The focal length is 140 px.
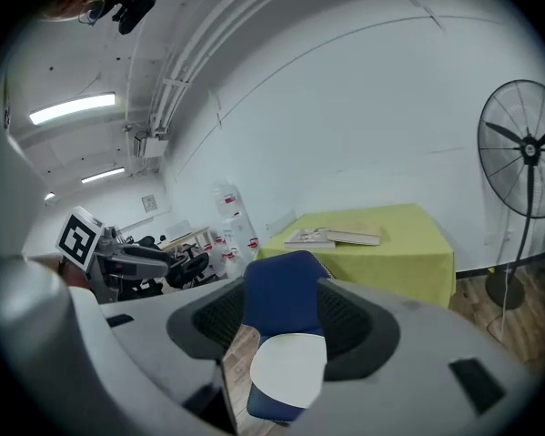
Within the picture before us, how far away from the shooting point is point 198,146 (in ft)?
7.102

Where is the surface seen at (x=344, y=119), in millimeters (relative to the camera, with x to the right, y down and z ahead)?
(541, -749, 830)

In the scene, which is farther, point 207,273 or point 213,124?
point 207,273

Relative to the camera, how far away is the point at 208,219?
2.810 m

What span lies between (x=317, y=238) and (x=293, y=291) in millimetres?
276

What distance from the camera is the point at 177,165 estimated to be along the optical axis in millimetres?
3071

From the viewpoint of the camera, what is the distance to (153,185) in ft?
14.687

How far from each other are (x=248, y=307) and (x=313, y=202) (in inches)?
39.82

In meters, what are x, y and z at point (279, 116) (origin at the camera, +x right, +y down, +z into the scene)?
(0.061, -0.964, 1.131)

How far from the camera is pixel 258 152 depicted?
142.8cm

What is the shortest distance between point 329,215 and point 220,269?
2088mm

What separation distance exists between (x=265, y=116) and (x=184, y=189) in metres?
3.012

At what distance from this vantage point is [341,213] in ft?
3.362

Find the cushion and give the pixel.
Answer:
(287,369)

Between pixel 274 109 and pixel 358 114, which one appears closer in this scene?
pixel 358 114

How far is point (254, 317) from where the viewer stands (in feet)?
1.803

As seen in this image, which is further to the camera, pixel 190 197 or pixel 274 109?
pixel 190 197

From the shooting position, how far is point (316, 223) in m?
0.978
